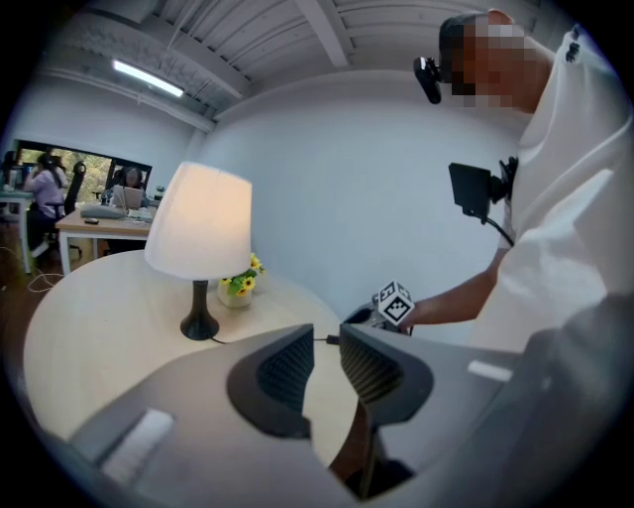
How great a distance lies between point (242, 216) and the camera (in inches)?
9.76

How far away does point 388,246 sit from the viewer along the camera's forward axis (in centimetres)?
81.4

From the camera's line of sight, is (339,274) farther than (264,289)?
Yes

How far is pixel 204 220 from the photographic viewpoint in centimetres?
19.6

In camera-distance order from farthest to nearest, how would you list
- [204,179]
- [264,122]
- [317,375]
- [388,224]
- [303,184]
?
[264,122] → [303,184] → [388,224] → [317,375] → [204,179]

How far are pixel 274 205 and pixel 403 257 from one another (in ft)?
3.469

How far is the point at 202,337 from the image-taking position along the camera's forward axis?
10.80 inches

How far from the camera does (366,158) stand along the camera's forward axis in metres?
0.865

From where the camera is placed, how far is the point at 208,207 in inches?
7.78

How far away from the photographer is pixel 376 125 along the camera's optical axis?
817mm

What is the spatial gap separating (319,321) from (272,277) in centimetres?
39.0

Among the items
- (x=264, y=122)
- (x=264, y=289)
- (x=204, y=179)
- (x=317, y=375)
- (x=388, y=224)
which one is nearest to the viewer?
(x=204, y=179)

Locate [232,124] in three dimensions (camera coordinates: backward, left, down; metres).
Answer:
(-1.762, 1.384, -2.041)

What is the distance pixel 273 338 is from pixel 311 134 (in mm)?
1429

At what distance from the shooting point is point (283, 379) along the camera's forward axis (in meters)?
0.069

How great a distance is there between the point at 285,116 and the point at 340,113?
653 mm

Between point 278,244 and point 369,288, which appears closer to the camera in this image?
point 369,288

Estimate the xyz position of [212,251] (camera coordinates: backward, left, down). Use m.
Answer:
(-0.209, 0.169, 0.000)

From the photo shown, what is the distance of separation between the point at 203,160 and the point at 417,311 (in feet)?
11.432

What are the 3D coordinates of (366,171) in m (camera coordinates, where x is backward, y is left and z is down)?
(-0.868, -0.303, -0.517)

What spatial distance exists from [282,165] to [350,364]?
4.718 ft

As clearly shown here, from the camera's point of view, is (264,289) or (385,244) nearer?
(264,289)

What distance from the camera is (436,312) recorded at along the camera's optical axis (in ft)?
1.055
